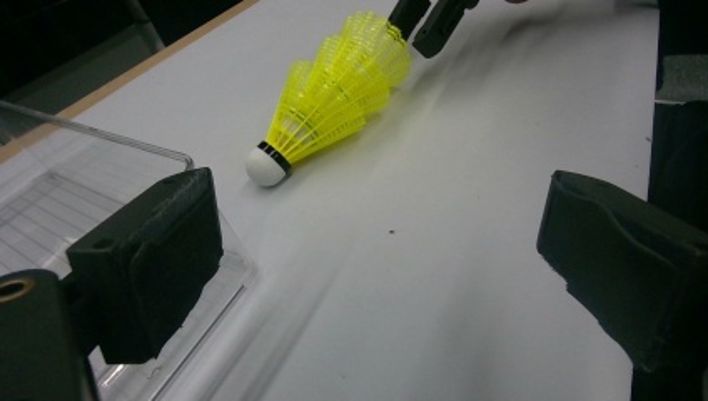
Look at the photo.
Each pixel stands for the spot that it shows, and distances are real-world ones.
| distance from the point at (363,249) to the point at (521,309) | 0.081 m. |
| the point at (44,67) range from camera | 1.384 m. |
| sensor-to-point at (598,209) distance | 0.071 m. |
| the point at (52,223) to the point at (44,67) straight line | 1.577 m. |
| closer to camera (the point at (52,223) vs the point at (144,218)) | The point at (144,218). |
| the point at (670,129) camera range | 0.215 m. |
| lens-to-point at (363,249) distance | 0.197 m. |
